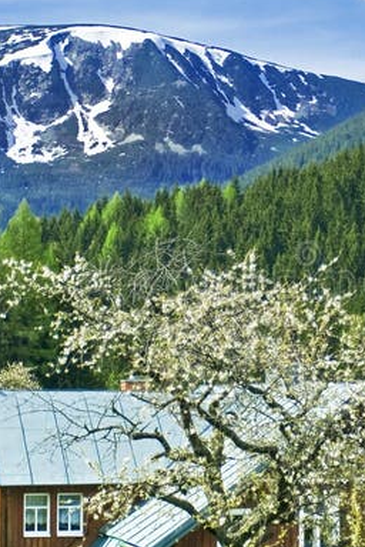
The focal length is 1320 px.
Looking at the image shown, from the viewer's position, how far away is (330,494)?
88.2 ft

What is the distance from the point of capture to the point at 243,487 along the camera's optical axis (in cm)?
2989

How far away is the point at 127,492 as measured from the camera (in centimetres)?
2793

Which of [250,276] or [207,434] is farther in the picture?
[207,434]

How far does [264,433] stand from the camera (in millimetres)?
29285

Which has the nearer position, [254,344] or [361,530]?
[254,344]

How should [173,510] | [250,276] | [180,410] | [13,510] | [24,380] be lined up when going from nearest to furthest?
[180,410] → [250,276] → [173,510] → [13,510] → [24,380]

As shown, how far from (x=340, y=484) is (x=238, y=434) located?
254cm

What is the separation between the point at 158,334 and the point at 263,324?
3.56 m

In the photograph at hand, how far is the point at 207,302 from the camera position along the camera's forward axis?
29615 mm

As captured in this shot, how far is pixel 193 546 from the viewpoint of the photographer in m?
41.3

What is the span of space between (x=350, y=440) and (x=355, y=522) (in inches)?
168

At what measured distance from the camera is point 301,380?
2822cm

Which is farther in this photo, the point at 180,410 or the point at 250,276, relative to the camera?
the point at 250,276

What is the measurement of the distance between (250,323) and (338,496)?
421 centimetres

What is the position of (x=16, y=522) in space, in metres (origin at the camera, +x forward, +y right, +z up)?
(49.44, -6.16, -9.24)

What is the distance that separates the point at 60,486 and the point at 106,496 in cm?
1617

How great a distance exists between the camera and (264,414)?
29.2 metres

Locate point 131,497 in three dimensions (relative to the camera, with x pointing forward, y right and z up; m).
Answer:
(28.68, -1.09, -4.86)

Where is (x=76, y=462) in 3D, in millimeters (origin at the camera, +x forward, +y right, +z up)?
(50245, -4013, -7142)

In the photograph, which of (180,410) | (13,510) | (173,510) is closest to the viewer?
(180,410)

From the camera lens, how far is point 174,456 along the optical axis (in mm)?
26526

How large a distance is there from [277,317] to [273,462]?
495 cm
